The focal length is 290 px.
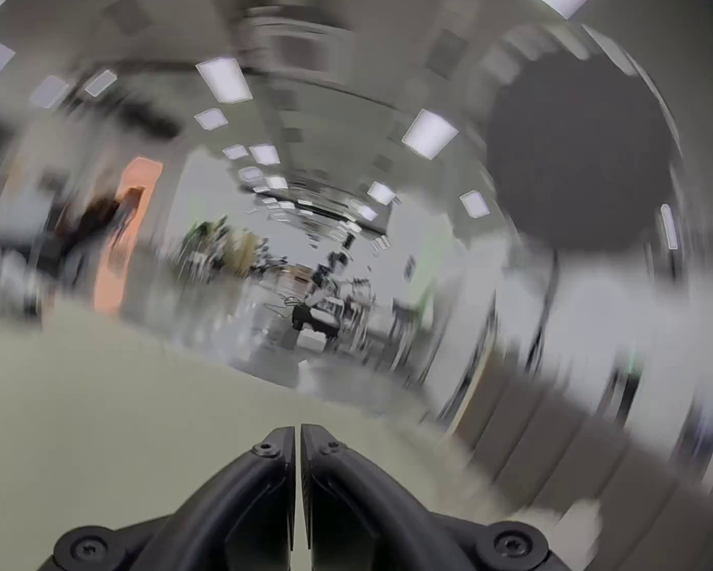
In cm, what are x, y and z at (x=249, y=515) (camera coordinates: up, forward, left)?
(-5.9, 5.6, 2.5)

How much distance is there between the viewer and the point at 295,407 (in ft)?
2.624

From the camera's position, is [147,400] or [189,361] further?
[189,361]

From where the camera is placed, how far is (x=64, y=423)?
260 millimetres

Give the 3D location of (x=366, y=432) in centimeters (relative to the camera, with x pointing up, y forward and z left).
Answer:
(-46.1, 85.2, -4.3)

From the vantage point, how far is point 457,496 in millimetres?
675

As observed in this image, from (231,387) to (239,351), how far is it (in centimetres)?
160.7

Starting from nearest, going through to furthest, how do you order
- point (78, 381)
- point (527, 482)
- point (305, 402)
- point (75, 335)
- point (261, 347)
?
point (78, 381), point (75, 335), point (527, 482), point (305, 402), point (261, 347)

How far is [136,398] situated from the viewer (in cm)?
43.8

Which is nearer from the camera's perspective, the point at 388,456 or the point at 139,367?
the point at 139,367

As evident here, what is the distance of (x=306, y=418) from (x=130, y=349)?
52.3cm

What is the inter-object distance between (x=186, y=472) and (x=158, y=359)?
14.78 inches

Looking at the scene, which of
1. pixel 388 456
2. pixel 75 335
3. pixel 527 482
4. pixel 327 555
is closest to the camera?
pixel 327 555

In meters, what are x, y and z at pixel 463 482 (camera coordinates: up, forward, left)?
(-0.624, 0.781, -0.377)

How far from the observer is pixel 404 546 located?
0.045 meters

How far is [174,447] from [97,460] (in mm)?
149

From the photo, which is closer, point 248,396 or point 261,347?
point 248,396

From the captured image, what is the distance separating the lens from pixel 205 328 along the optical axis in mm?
2277

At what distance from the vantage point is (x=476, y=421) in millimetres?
918

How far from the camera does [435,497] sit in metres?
0.625

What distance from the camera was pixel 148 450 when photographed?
0.343m

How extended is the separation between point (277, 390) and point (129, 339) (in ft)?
1.548

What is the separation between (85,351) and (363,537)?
0.725 meters
